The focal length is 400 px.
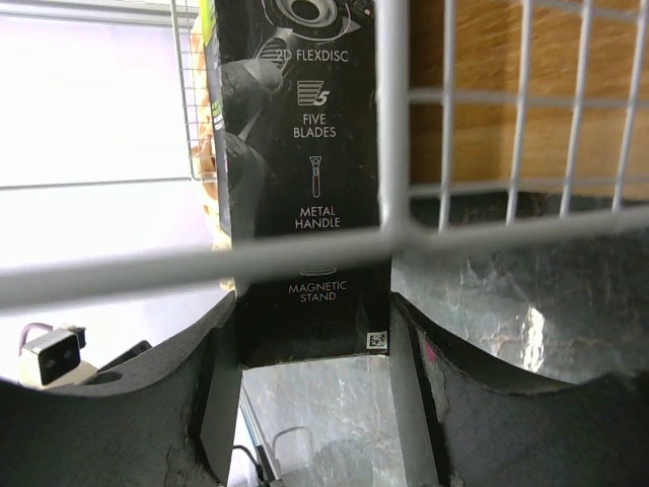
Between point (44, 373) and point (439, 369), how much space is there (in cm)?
42.6

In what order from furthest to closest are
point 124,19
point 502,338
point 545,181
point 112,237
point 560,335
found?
1. point 112,237
2. point 124,19
3. point 502,338
4. point 560,335
5. point 545,181

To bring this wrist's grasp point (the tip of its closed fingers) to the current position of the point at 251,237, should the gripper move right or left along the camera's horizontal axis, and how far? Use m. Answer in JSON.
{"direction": "left", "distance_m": 0.020}

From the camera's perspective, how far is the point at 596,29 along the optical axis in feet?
0.28

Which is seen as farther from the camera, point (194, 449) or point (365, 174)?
point (365, 174)

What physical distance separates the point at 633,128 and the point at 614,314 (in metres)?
0.05

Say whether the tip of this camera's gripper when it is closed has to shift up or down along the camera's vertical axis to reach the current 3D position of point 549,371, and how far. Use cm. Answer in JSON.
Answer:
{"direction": "down", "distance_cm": 2.0}

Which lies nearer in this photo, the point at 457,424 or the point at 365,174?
the point at 457,424

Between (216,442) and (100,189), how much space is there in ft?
2.40

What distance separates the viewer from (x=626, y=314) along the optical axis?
0.10m

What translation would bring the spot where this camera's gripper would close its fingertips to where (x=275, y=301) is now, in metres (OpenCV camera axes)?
(-0.013, -0.003, -0.023)

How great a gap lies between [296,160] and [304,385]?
0.32 m

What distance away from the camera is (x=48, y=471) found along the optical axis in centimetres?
4.5

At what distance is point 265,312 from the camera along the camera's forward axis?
126 mm

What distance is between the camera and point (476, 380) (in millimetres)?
68

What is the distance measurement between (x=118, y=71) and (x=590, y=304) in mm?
782

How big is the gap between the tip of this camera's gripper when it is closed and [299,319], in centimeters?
2.2

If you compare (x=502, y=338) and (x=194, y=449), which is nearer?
(x=194, y=449)

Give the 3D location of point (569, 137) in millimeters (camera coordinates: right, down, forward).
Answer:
(60, -26, 96)

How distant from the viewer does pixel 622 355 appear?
0.10 meters

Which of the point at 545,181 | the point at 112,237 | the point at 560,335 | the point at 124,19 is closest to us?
the point at 545,181

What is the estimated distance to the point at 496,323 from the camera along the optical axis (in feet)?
0.48

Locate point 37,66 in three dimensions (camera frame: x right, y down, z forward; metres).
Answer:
(-0.466, -0.290, 0.640)

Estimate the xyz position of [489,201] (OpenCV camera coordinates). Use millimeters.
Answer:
(59, -15, 140)

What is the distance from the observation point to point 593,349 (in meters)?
0.11

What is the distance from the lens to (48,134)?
26.19 inches

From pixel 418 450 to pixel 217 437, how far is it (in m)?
0.05
